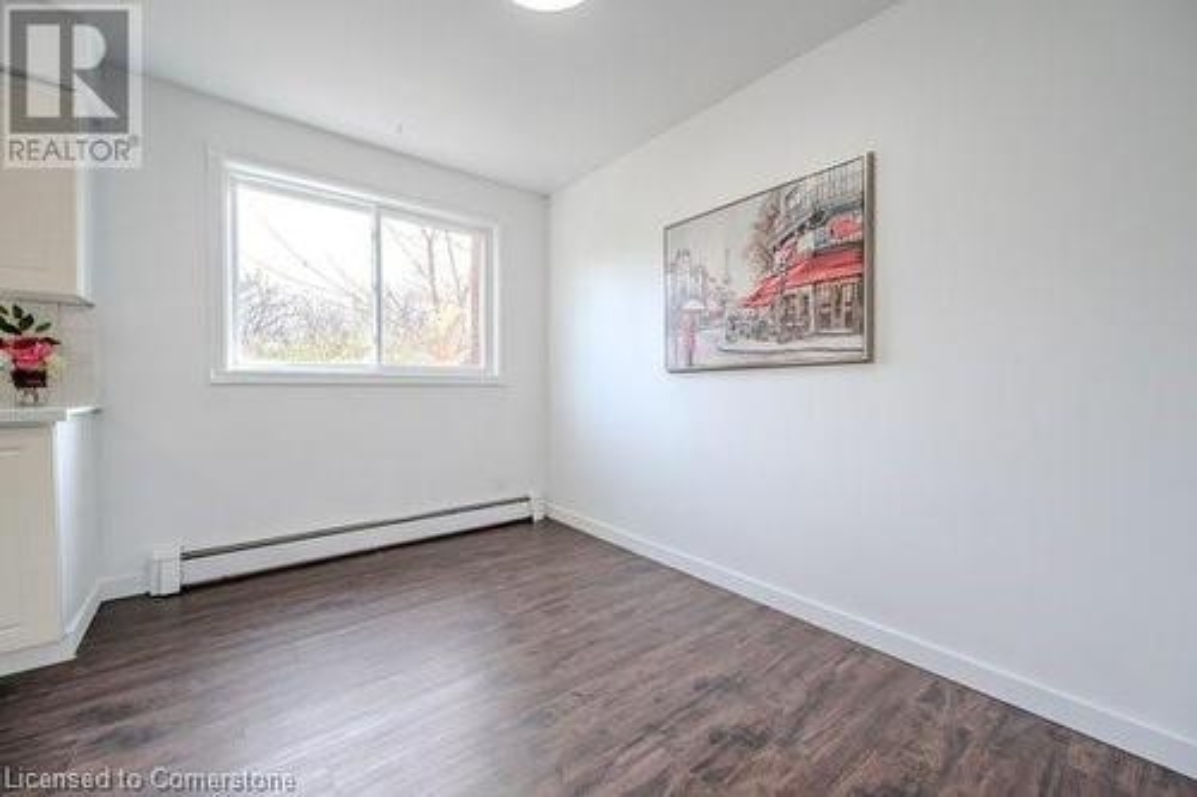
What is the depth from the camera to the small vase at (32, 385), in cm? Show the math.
Edges: (11, 379), (50, 379)
Actual size parallel to the image plane ≈ 16.7 cm
Size in the image = 50 - 11 = 39 px
Focal length ≈ 500 px
Distance = focal length * actual size / size in the image = 500 * 16.7 / 39 = 214.1 cm
